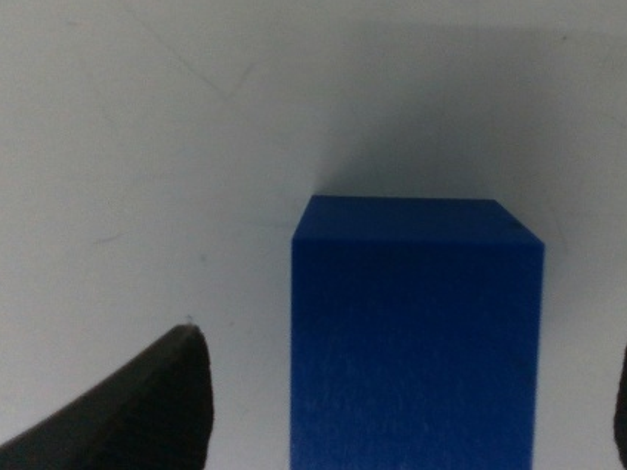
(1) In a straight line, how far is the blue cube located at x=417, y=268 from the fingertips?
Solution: around 3.0 cm
